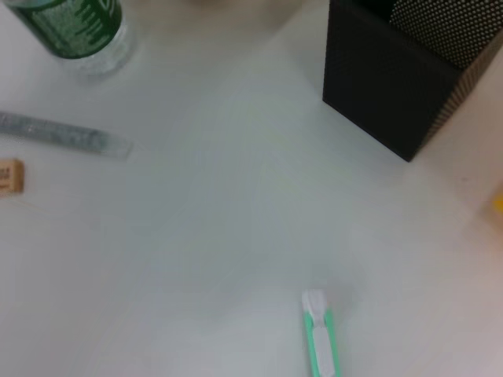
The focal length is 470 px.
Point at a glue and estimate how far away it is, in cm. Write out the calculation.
Pixel: (64, 133)
Opposite edges: (62, 147), (67, 124)
Size in the image = √((67 - 62)² + (147 - 124)²) = 24 px
Real size ≈ 1.6 cm
Depth = focal length × real size / size in the image = 470 × 1.6 / 24 = 31.3 cm
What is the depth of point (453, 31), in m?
0.233
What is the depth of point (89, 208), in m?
0.313
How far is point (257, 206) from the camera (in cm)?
30.2
